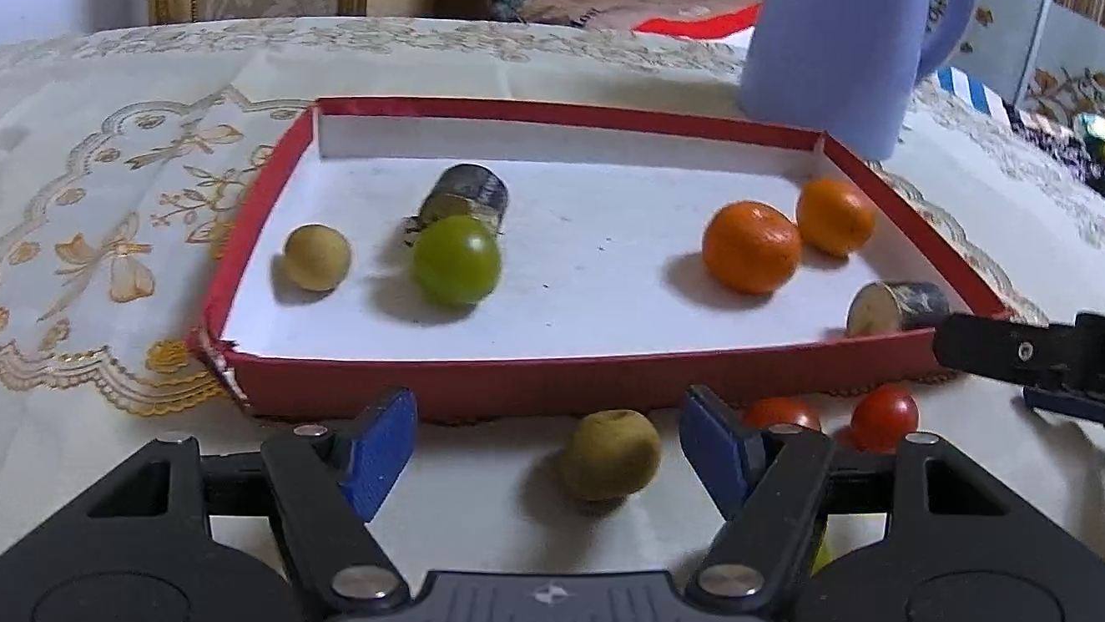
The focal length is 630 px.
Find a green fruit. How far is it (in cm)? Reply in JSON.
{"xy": [455, 260], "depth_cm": 22.7}
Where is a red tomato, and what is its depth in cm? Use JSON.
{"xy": [770, 410], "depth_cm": 18.9}
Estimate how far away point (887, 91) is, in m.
0.437
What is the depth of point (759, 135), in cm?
37.4
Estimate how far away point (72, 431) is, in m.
0.156
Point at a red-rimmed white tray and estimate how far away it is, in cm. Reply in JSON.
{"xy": [603, 312], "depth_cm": 25.2}
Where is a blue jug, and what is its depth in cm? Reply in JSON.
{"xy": [835, 60], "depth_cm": 43.0}
